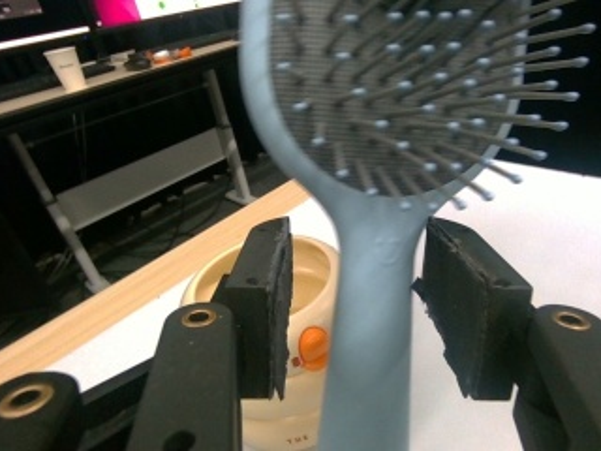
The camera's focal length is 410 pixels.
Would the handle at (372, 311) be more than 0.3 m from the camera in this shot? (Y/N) N
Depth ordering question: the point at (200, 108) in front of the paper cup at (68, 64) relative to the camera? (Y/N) N
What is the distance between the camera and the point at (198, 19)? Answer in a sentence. Measured from the camera, the point at (198, 19) is 1.62 m away.
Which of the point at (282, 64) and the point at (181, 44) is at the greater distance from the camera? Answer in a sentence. Comparing how far the point at (282, 64) and the point at (181, 44) are from the camera, the farther is the point at (181, 44).
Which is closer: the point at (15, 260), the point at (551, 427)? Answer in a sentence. Of the two, the point at (15, 260) and the point at (551, 427), the one nearest the camera is the point at (551, 427).
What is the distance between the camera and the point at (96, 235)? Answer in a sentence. The point at (96, 235) sits 1.81 m from the camera.
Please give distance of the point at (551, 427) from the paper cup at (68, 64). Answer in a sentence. The straight-line distance between the point at (551, 427) and the paper cup at (68, 64) is 1.30 m.
